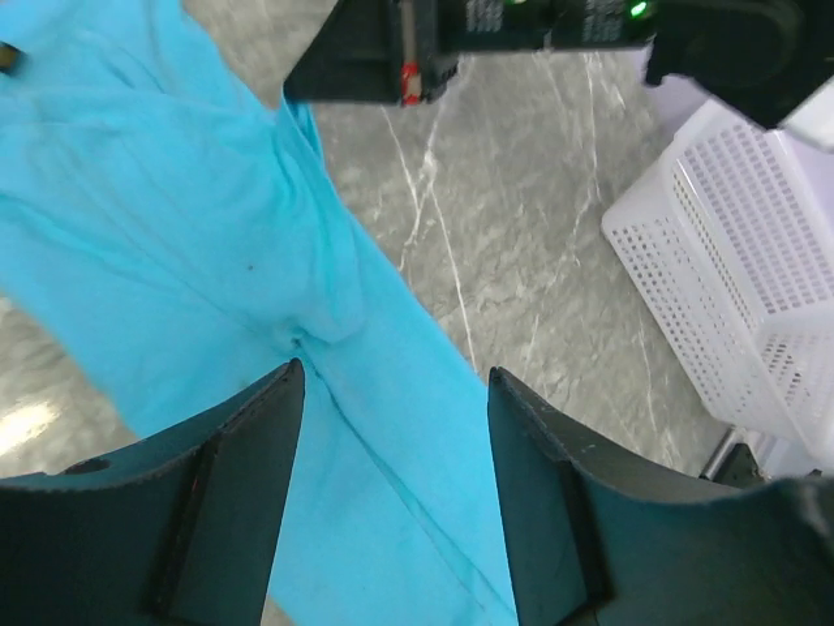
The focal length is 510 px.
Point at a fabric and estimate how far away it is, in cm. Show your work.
Location: (180, 240)
Endpoints: (129, 426), (356, 224)
Size in the image = sqrt((356 - 129)^2 + (426 - 224)^2) = 304 px
Physical size ≈ 19.8 cm
Distance from the camera = focal length * physical size / size in the image = 510 * 19.8 / 304 = 33.2 cm
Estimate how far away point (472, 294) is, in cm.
43.4
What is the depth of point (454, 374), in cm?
40.4
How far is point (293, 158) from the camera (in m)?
0.352
